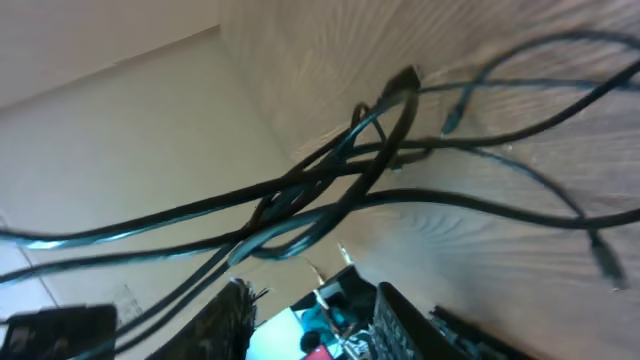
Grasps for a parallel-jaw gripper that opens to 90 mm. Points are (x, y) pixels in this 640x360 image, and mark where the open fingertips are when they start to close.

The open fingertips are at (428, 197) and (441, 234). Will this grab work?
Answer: No

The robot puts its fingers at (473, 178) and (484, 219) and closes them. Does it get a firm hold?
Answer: Yes

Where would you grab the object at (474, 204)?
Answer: [[461, 184], [472, 214]]

